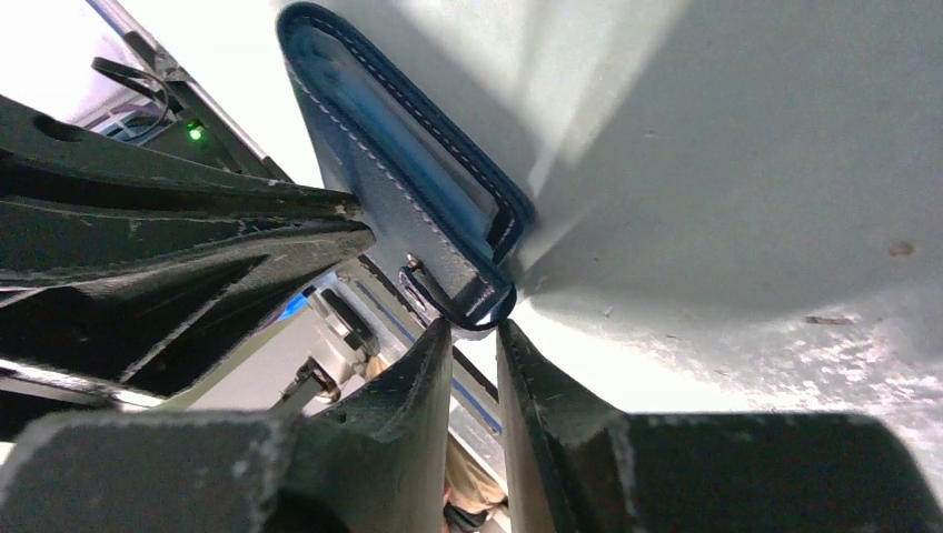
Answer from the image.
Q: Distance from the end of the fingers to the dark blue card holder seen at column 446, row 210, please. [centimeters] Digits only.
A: 5.1
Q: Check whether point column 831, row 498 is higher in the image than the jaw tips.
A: no
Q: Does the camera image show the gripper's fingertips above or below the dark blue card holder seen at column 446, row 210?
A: below
